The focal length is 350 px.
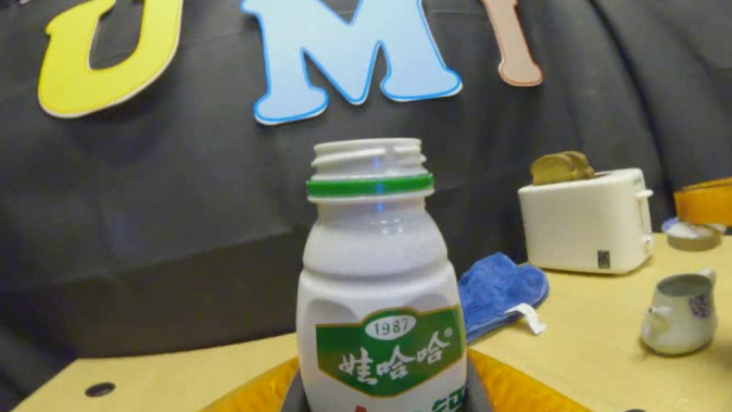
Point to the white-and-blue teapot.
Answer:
(679, 312)

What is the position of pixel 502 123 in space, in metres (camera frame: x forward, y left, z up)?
(0.405, -0.172, 0.119)

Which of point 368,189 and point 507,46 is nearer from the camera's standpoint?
point 368,189

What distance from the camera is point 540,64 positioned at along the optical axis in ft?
1.325

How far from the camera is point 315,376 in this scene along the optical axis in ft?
0.316

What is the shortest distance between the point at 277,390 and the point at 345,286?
0.188 ft

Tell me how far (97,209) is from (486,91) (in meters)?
0.519

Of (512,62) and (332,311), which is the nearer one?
(332,311)

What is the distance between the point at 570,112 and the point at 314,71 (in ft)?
1.150

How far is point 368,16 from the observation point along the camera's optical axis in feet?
1.300

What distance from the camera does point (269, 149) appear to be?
393 mm

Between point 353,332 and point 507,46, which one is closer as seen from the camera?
point 353,332

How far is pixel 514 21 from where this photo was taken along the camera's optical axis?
40.2cm

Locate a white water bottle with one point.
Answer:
(378, 264)

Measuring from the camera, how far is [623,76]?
1.252 feet

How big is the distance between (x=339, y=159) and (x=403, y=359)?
0.210ft

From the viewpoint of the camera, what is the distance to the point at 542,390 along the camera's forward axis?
0.298 ft

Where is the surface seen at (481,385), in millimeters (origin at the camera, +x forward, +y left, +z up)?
(102, -40, -72)

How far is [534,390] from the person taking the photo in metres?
0.092

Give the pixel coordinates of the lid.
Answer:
(692, 235)
